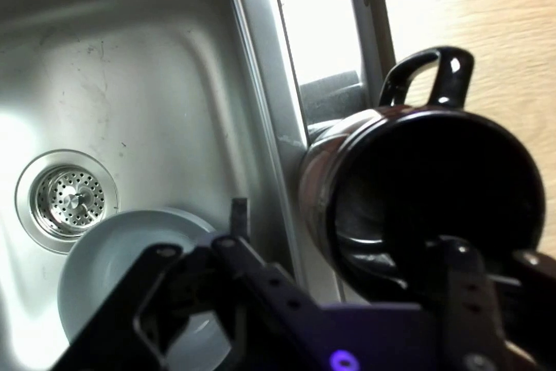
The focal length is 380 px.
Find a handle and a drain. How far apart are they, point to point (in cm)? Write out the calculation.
Handle: pixel (454, 58), depth ≈ 16.7 cm
Drain: pixel (67, 200), depth ≈ 41.5 cm
Offset in the image plane ≈ 29.3 cm
Depth offset = 41.5 - 16.7 = 24.8 cm
Distance = √(offset in the image plane² + depth offset²) = √(29.3² + 24.8²) = 38.4 cm
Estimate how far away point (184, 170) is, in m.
0.404
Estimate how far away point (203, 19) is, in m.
0.377
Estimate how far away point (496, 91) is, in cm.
32.3
